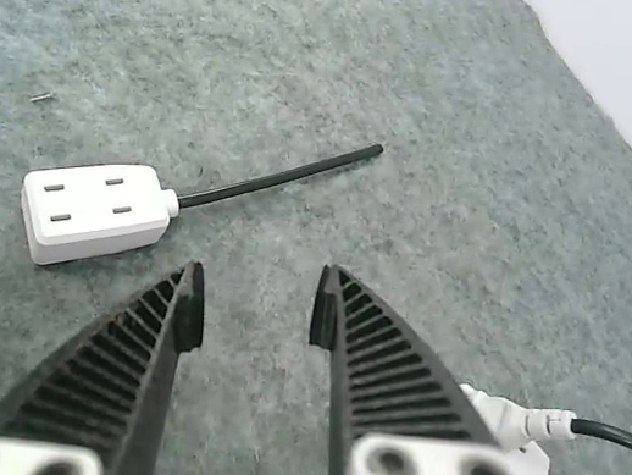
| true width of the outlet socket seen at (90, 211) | 3.3cm |
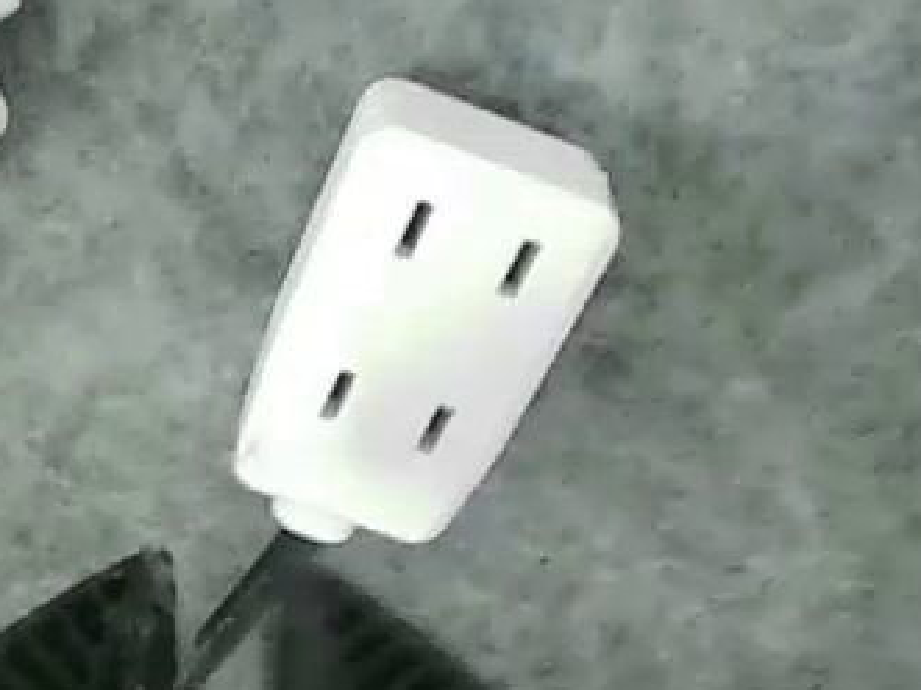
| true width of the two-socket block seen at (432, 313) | 3.1cm |
